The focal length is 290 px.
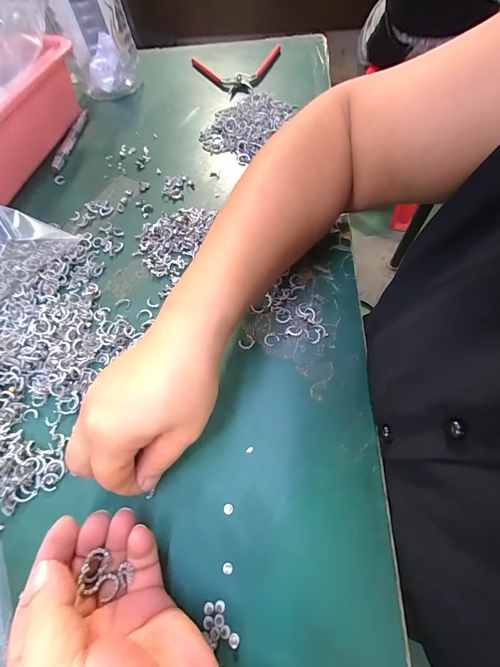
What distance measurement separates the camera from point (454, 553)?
0.143 metres

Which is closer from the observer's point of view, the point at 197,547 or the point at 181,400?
the point at 181,400

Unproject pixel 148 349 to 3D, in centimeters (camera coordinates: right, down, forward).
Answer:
(-5.8, 0.9, 16.6)

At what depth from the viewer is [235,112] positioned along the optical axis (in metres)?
0.402

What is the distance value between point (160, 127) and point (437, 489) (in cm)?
49.8

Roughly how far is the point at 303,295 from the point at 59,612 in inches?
9.71

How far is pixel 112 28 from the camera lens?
0.398 meters

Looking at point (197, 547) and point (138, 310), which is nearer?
point (197, 547)

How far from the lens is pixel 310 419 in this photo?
219 millimetres

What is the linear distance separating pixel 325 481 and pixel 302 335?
0.111 metres

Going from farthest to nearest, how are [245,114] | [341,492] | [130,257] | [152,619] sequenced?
[245,114] → [130,257] → [341,492] → [152,619]

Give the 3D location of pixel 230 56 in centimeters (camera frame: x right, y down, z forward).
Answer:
(-3.4, -47.7, 50.5)

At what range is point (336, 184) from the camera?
0.213 metres

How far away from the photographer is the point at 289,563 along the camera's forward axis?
0.593ft

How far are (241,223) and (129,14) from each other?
1965 mm

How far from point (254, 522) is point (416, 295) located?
0.605 feet

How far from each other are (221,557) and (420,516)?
122 millimetres

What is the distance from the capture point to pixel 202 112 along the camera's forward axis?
0.415 m

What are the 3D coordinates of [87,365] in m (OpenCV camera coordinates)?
(-0.139, 0.027, 0.251)

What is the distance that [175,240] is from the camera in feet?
0.999

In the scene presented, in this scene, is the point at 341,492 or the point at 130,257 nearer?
the point at 341,492

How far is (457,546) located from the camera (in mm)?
142

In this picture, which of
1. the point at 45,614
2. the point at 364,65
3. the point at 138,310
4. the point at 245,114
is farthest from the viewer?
the point at 364,65
